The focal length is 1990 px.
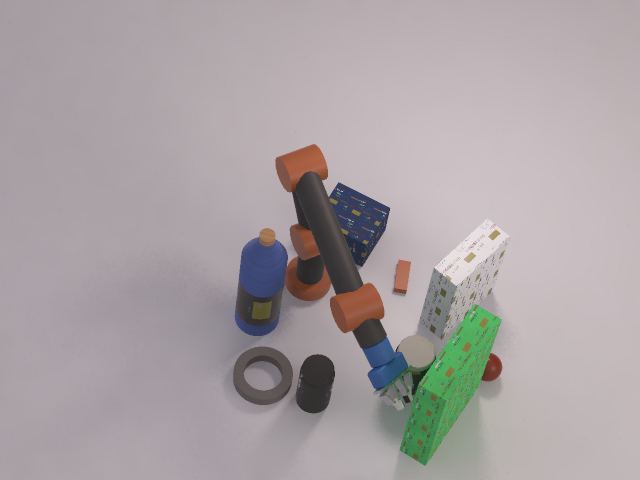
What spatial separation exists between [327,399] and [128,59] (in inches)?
35.95

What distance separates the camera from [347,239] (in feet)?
13.019

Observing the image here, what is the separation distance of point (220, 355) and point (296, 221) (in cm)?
34.8

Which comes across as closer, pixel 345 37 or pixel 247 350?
pixel 247 350

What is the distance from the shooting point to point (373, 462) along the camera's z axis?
12.470 feet

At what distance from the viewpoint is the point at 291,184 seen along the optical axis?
12.274 ft

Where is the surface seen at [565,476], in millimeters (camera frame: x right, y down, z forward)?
(471, 453, 3822)

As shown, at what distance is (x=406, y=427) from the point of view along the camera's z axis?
3.732 m

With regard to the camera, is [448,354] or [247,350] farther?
[247,350]

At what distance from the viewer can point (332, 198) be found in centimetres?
399.9

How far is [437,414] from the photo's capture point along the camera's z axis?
3626mm

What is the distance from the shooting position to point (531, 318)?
399.7 cm

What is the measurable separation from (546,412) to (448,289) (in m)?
0.324

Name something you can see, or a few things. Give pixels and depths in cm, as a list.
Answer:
- block [402, 276]: 400.3 cm
- jar [315, 383]: 373.6 cm

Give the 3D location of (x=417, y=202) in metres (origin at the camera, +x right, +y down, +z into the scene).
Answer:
(0.201, -0.077, 4.116)

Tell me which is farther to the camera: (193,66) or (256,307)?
(193,66)

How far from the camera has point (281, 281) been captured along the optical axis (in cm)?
377.2

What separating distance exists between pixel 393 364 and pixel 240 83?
0.847 m
